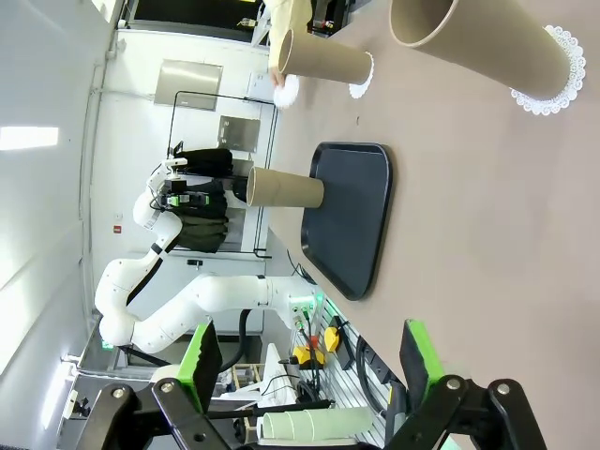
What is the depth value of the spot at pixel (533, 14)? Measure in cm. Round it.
About 23cm.
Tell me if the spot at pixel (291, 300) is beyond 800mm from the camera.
Yes.
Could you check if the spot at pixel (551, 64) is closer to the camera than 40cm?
Yes.
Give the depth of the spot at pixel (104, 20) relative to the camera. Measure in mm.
About 2882mm.
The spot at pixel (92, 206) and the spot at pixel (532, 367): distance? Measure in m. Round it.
About 4.72m.
